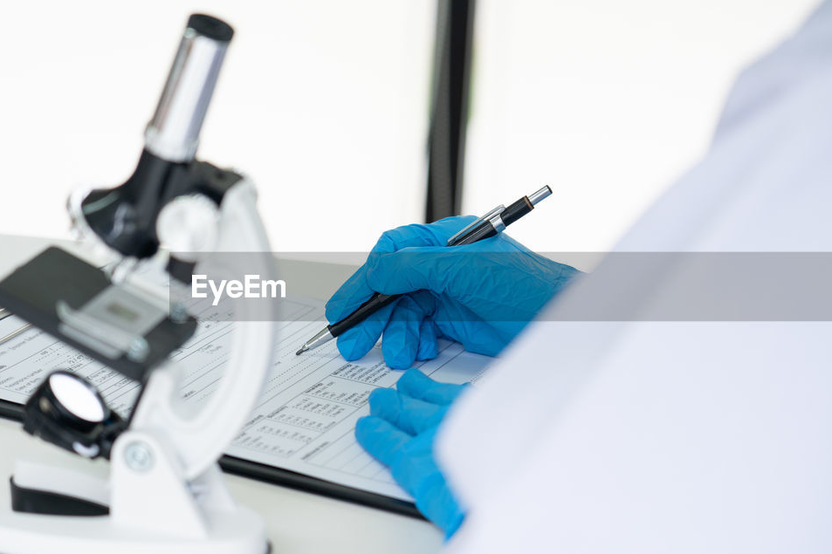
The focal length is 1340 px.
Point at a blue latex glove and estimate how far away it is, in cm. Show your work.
Position in the image: (444, 293)
Opposite edges: (326, 311), (576, 270)
Size in the image = sqrt((576 - 326)^2 + (311 - 270)^2) = 253 px
Real size ≈ 13.0 cm
Depth = focal length * real size / size in the image = 1340 * 13.0 / 253 = 68.9 cm
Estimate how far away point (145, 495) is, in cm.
49.1
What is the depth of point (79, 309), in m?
0.480
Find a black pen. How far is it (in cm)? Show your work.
Position in the image: (460, 237)
Opposite edges: (295, 353), (547, 186)
Size in the image = sqrt((547 - 295)^2 + (353 - 186)^2) = 302 px
Real size ≈ 15.4 cm
Depth = focal length * real size / size in the image = 1340 * 15.4 / 302 = 68.3 cm
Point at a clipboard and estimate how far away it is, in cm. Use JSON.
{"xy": [13, 412], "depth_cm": 61.1}
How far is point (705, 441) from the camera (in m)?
0.448
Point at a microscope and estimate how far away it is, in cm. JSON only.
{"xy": [136, 341], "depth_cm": 47.3}
